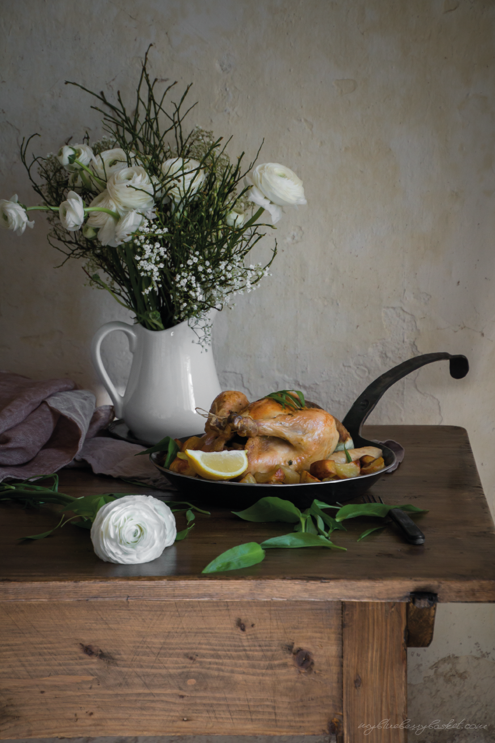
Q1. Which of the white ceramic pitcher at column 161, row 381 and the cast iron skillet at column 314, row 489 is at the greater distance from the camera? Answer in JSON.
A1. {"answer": "white ceramic pitcher"}

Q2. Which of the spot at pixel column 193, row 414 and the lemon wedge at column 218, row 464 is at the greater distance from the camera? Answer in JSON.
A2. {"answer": "spot at pixel column 193, row 414"}

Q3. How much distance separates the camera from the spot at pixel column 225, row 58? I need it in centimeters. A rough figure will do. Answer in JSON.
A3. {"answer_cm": 127}

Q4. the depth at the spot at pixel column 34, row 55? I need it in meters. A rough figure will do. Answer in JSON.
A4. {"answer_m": 1.29}

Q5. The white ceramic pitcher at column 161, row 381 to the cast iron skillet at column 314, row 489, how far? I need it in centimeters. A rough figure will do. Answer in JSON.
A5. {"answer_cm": 35}

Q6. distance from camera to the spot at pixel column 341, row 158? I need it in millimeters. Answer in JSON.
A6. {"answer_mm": 1272}

